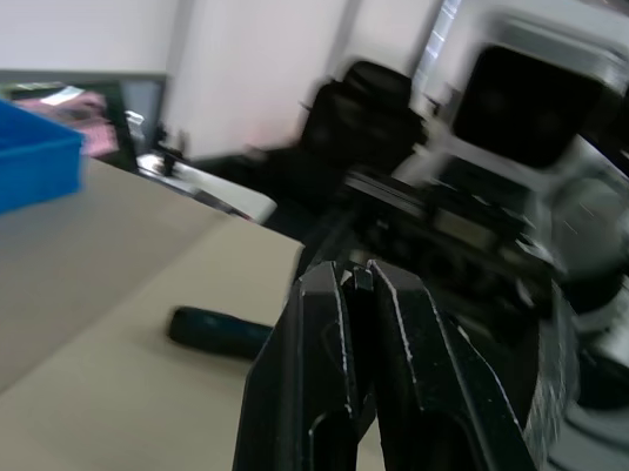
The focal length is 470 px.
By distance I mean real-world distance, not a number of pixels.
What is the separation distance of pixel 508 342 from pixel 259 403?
109 mm

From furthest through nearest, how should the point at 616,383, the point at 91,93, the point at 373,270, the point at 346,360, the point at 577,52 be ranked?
the point at 91,93
the point at 616,383
the point at 577,52
the point at 373,270
the point at 346,360

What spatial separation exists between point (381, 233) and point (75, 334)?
354mm

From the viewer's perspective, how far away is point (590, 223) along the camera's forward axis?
225 millimetres

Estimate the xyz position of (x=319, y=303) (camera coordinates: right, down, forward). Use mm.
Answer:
(1, 11, 73)

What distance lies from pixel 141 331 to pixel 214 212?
1.135ft

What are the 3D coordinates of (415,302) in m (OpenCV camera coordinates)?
(0.016, 0.011, 0.074)

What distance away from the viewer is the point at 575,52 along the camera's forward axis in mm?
126

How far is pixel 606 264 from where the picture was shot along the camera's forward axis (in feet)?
0.79

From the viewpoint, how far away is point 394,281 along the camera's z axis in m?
0.08

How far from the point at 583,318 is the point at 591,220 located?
0.277ft

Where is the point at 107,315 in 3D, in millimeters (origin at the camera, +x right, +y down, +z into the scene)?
(-196, 76, 438)

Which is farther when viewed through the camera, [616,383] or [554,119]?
[616,383]

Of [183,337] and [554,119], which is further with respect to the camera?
[183,337]

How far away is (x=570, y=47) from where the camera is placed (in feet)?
0.41

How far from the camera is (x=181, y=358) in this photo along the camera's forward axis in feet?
1.36

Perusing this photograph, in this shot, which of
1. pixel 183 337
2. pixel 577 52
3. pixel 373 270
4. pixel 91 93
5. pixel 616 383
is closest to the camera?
pixel 373 270

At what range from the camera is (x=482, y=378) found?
0.06m

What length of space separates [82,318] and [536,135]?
1.349 feet

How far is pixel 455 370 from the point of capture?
0.06m

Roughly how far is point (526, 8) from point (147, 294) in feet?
1.45

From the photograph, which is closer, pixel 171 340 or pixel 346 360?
pixel 346 360

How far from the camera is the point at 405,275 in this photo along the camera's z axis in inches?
3.31
